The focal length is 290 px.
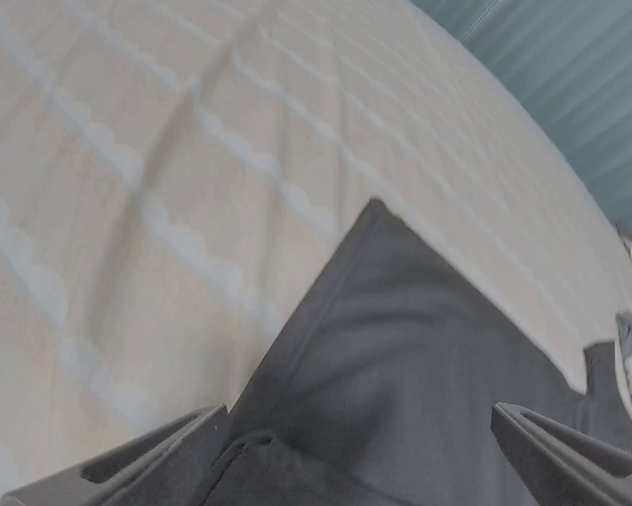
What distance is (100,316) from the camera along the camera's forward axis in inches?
4.65

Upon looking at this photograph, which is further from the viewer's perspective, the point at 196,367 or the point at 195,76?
the point at 195,76

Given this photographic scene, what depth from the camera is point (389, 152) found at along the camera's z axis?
26.9cm

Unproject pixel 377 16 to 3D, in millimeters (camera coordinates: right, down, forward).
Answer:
(118, -522, 519)

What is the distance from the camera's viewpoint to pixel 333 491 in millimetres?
116

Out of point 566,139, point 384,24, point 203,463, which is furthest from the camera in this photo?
point 566,139

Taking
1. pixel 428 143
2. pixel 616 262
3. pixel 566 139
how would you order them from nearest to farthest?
pixel 428 143 < pixel 616 262 < pixel 566 139

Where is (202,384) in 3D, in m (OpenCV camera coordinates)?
(-0.055, 0.061, 0.126)

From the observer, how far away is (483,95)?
0.592 metres

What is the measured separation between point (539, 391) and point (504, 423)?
21.8 cm

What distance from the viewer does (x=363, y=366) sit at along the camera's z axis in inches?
6.10

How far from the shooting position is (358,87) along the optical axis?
306mm

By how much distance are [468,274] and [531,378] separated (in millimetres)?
121

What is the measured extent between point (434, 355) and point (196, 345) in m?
0.148

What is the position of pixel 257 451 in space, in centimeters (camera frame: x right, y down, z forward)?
(-3.0, 9.1, 11.5)

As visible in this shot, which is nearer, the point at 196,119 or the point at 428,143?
the point at 196,119

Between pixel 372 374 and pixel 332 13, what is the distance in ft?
1.786

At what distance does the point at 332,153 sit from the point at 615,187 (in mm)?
1738

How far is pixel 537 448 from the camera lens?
52mm

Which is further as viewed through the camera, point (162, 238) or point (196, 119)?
point (196, 119)

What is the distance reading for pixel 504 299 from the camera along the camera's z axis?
0.808 feet

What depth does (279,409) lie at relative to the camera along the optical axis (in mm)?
129

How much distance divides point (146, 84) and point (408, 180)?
236 mm
